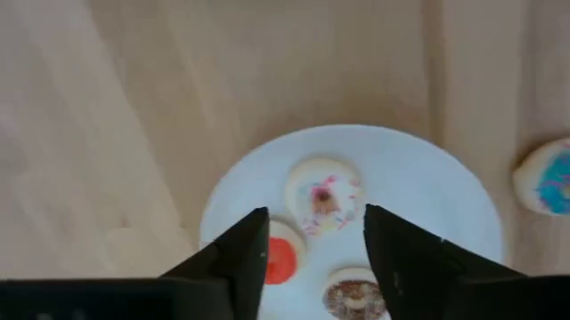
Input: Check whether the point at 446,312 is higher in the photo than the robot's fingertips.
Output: nope
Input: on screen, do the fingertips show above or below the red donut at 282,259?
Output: above
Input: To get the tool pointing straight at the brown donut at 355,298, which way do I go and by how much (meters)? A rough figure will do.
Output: right 0.05 m; down 0.13 m
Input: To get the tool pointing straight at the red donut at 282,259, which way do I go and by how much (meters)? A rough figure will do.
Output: left 0.01 m; down 0.09 m
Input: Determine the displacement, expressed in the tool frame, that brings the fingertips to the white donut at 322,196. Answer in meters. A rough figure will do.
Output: right 0.02 m; down 0.04 m; forward 0.10 m
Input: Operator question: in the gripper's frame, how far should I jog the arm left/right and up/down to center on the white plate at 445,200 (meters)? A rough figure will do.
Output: right 0.10 m; down 0.03 m
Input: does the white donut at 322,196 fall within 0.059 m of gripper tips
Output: nope
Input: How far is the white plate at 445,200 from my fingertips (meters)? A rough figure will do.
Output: 0.13 m
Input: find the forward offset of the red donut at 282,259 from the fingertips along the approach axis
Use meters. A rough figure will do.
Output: 0.09 m
